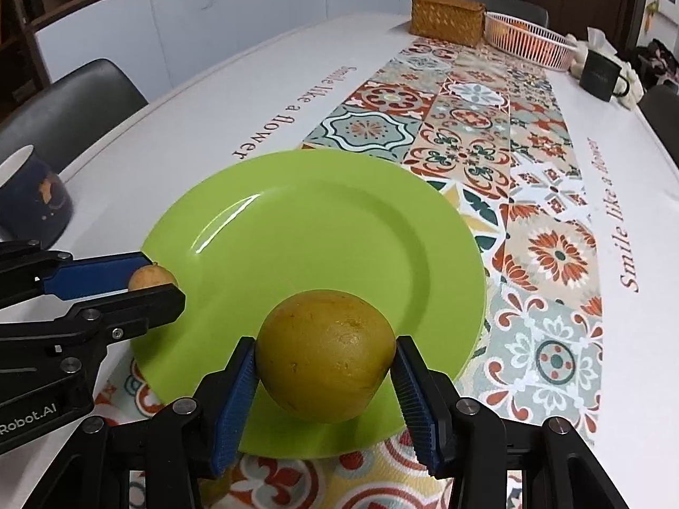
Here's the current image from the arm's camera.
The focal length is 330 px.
Q1. Flicking between left and right images of a stereo camera here, which would appear to jump more: the patterned table runner seen at <475, 122> or the green fruit seen at <325, 349>?
A1. the green fruit

Q2. After a left-right flip of the image, is the green fruit seen at <325, 349> to the right or left of the patterned table runner seen at <475, 122>?
A2. right

Q3. If I poke the patterned table runner seen at <475, 122> on its right side, will it slide toward the centre of the photo?
A3. yes

Q4. For the patterned table runner seen at <475, 122> and the green fruit seen at <325, 349> to be equally far from the camera by moving only the green fruit seen at <325, 349>, should the green fruit seen at <325, 349> go toward the camera or away from the camera?
A4. away from the camera

